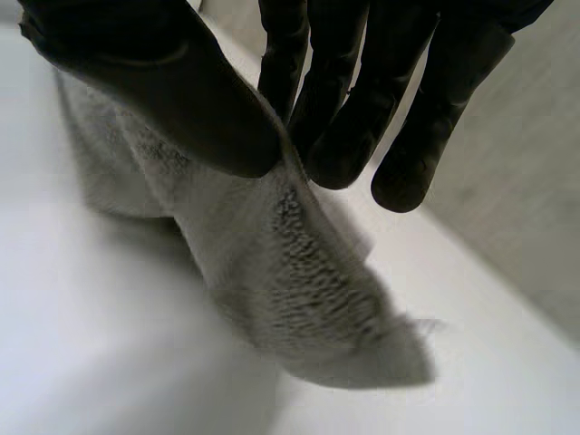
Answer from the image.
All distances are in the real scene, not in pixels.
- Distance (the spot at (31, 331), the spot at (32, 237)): 9.0 centimetres
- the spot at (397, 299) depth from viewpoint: 46.2 centimetres
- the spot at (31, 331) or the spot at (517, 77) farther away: The spot at (517, 77)
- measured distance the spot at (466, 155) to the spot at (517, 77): 13.4 centimetres
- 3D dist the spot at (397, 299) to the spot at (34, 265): 39.6 centimetres
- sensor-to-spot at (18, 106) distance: 41.1 centimetres
